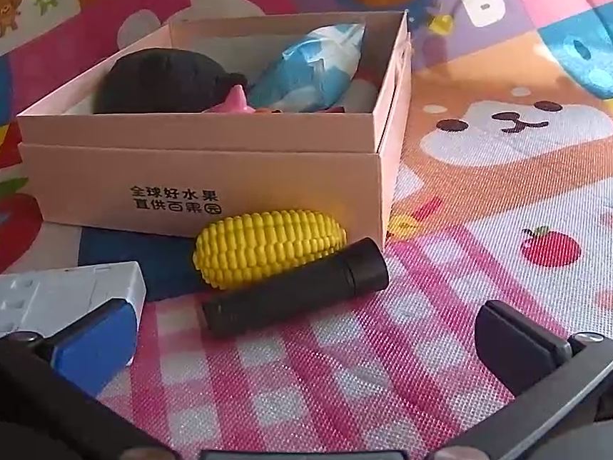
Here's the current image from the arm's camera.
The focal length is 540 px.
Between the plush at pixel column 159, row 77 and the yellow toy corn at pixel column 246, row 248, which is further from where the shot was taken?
plush
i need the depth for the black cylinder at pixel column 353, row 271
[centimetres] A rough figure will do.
21
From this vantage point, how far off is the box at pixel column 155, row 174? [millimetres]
251
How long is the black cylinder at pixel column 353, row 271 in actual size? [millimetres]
74
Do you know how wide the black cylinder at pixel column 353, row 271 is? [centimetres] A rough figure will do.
2
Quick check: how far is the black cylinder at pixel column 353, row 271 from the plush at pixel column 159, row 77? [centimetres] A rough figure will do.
17
